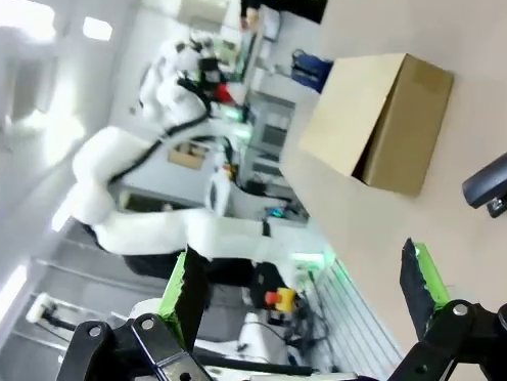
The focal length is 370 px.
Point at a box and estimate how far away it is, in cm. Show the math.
Location: (373, 127)
Edges: (356, 177), (400, 55)
Size in the image = sqrt((400 - 356)**2 + (177 - 55)**2) = 130 px
True size ~ 17.7 cm
Distance from the camera = focal length * true size / size in the image = 370 * 17.7 / 130 = 50.4 cm
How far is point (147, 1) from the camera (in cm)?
560.1
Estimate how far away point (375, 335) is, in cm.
72.5
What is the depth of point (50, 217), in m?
3.651
